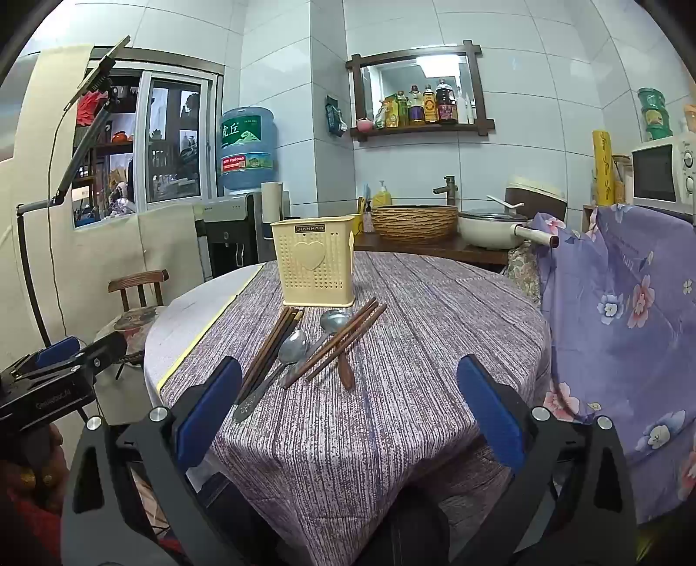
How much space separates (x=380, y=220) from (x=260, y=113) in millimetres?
713

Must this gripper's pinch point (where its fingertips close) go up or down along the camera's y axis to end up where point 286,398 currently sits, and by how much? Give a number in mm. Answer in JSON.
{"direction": "down", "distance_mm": 82}

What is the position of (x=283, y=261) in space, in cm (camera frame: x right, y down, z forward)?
(-11.6, -3.4, 46.4)

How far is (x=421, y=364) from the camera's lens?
0.294 m

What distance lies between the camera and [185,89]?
0.909 metres

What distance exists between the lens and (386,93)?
1200 millimetres

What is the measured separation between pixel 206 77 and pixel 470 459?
1.675m

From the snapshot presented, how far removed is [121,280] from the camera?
712mm

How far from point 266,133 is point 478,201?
1.059 m

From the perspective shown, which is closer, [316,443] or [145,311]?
[316,443]

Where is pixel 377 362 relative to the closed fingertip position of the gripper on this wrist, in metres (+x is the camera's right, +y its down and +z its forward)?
(0.033, 0.059, 0.178)

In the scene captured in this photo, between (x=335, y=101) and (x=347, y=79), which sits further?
(x=347, y=79)

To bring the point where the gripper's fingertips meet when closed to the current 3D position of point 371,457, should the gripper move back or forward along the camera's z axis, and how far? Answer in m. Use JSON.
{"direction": "forward", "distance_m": 0.050}

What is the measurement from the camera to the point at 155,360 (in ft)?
0.985

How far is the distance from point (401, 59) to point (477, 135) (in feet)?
1.960

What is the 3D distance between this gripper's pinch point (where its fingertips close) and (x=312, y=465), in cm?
12.7

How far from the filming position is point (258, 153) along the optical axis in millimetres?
1010

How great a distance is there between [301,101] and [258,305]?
102.1 centimetres

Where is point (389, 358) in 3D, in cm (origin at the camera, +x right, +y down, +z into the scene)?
(4.9, 9.3, 31.4)

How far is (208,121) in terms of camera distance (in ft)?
3.457

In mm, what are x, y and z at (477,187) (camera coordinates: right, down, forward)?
(643, -464, 1167)

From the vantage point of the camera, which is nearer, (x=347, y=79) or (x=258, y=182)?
(x=258, y=182)

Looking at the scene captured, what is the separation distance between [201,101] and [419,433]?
153.2 cm

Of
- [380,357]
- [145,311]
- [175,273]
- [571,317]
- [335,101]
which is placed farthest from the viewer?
[335,101]

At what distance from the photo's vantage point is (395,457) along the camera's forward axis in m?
0.179

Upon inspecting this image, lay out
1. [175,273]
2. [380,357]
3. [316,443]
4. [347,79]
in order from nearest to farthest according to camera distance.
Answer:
[316,443] < [380,357] < [175,273] < [347,79]

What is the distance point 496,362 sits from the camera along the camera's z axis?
0.902 ft
